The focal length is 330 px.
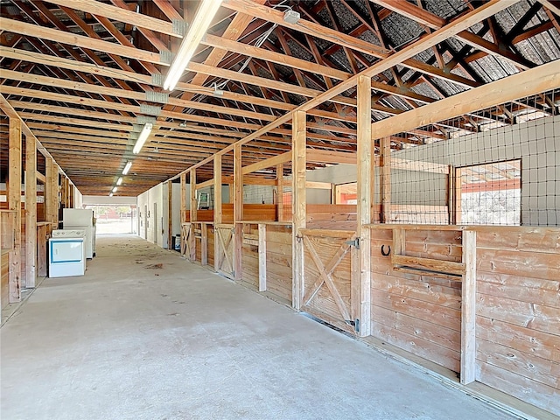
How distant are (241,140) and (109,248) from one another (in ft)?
30.4

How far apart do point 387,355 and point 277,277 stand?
2465mm

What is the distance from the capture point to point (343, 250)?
3.61 meters

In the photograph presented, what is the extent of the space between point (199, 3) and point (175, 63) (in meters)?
0.90

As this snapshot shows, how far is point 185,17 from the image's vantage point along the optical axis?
280 centimetres

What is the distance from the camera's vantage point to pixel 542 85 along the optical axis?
7.49 ft

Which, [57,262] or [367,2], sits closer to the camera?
[367,2]

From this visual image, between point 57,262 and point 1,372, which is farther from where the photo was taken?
point 57,262

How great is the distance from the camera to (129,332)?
139 inches

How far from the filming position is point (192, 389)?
236cm

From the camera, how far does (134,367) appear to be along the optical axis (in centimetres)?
271

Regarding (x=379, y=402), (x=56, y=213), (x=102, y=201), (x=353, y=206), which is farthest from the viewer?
(x=102, y=201)

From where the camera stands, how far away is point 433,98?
486 cm

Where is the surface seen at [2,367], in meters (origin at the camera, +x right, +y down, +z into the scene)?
(-2.24, 1.27, 2.70)

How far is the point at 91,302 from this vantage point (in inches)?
190

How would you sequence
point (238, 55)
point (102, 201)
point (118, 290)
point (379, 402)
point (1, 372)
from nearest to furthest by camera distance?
point (379, 402) → point (1, 372) → point (238, 55) → point (118, 290) → point (102, 201)

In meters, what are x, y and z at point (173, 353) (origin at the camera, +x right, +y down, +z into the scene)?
(-0.95, 1.28, 2.98)

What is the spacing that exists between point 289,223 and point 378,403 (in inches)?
113

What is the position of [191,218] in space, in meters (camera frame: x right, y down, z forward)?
(-2.52, 0.24, 9.52)

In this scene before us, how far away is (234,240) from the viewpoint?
6492 millimetres

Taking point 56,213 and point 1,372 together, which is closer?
point 1,372

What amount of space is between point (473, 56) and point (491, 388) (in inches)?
141

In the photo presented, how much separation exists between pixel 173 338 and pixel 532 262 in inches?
122
